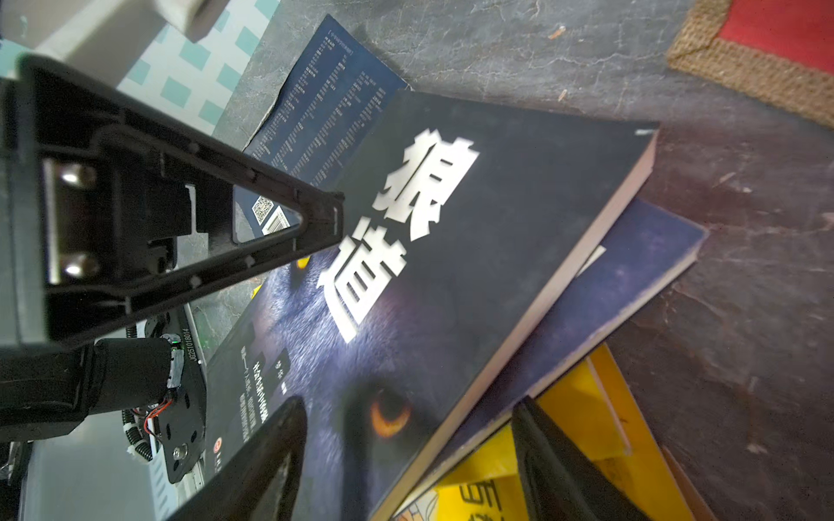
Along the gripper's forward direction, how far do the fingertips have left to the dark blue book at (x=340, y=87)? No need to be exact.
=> about 222 millimeters
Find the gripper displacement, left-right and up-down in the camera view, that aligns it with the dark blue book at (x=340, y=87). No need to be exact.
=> left by 63 millimeters, then up by 94 millimeters
